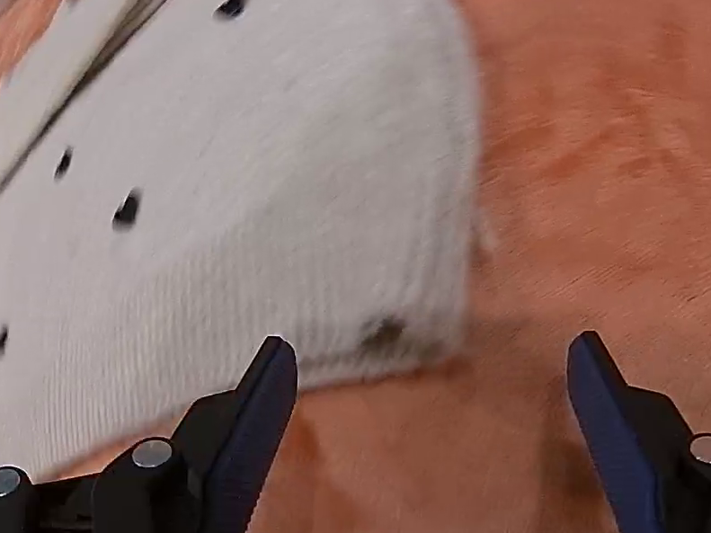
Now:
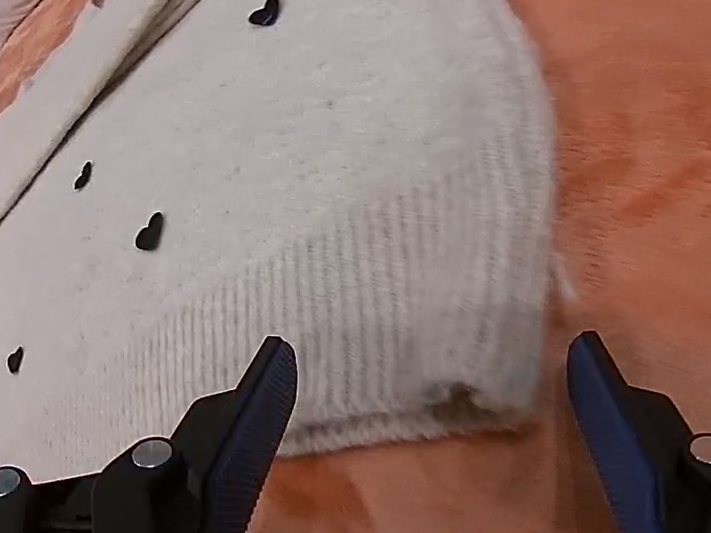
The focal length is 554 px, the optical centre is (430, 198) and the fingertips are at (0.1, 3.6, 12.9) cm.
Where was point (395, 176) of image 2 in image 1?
[344, 147]
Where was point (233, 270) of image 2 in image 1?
[201, 239]
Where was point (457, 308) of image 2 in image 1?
[390, 259]
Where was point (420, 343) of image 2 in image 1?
[361, 292]
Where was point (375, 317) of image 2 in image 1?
[323, 271]
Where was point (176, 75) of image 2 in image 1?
[150, 64]
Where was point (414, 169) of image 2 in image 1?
[360, 140]
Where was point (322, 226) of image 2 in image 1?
[279, 195]
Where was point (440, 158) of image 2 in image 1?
[382, 130]
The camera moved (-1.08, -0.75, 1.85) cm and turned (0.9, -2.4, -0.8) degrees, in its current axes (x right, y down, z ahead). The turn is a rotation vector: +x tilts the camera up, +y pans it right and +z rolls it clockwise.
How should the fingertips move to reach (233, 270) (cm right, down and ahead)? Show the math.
In image 1: (201, 239)
Lens distortion: large, but it has little effect on this depth
With the camera's turn undone = (201, 239) rotated by (-0.9, 2.4, 0.8) degrees = (227, 244)
Disparity in y = 244 - 270 = -26 px
Pixels from centre = 244 - 198 = 46 px
Depth = (focal length * move down - pixels from centre * move ahead) / disparity = (554 * (-0.75) - 46 * 1.85) / (-26) = (-415.5 - 85.1) / (-26) = -500.6 / (-26) = 19.3 cm
Right of the camera ~ -7.3 cm
Down from the camera ~ 2.7 cm
Offset = (right, down, depth) - fingertips = (-7.3, 2.7, 19.3) - (0.1, 3.6, 12.9) = (-7.4, -0.9, 6.4) cm
If I closed now, would that point be between the fingertips? no
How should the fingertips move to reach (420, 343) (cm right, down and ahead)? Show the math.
In image 1: (361, 292)
Lens distortion: small
With the camera's turn undone = (361, 292) rotated by (-0.9, 2.4, 0.8) degrees = (383, 300)
Disparity in y = 300 - 343 = -43 px
Pixels from centre = 300 - 198 = 102 px
Depth = (focal length * move down - pixels from centre * move ahead) / disparity = (554 * (-0.75) - 102 * 1.85) / (-43) = (-415.5 - 188.7) / (-43) = -604.2 / (-43) = 14.1 cm
Right of the camera = (x - centre x) * depth / focal length = (420 - 430) * 14.1 / 554 = -0.3 cm
Down from the camera = (y - centre y) * depth / focal length = (343 - 198) * 14.1 / 554 = 3.7 cm
Offset = (right, down, depth) - fingertips = (-0.3, 3.7, 14.1) - (0.1, 3.6, 12.9) = (-0.4, 0.1, 1.2) cm
If I closed now, would that point be between the fingertips? maybe
